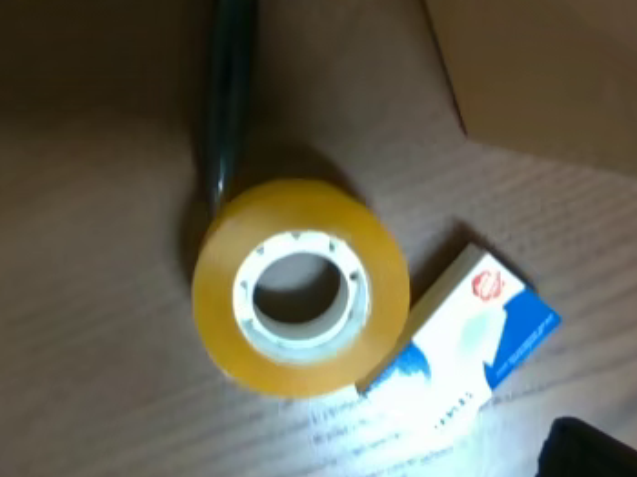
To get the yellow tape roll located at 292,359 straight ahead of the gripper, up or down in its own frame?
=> Down
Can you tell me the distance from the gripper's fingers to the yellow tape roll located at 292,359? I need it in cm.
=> Approximately 5.8 cm
